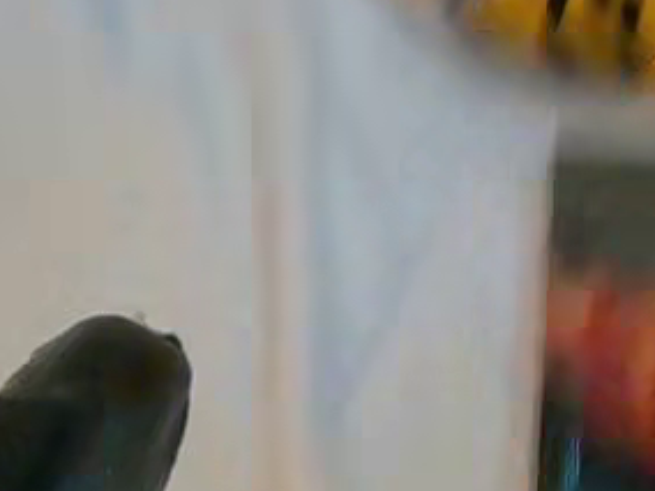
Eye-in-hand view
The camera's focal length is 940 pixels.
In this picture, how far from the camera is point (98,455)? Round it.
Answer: Around 8 cm
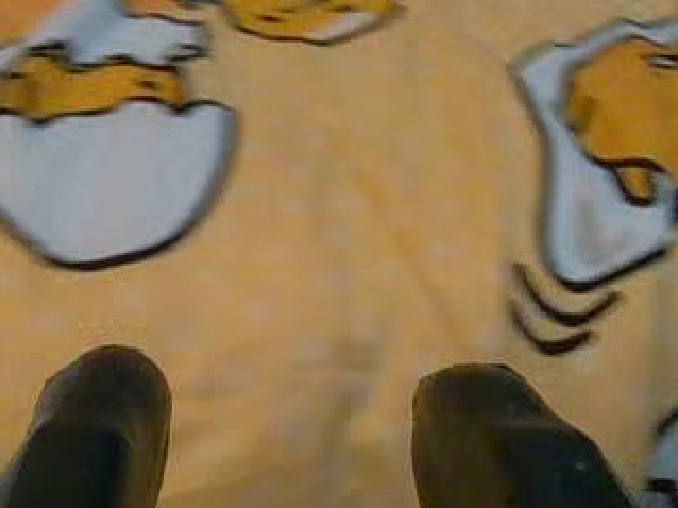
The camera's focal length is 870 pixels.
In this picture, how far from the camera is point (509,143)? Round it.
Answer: Around 39 cm
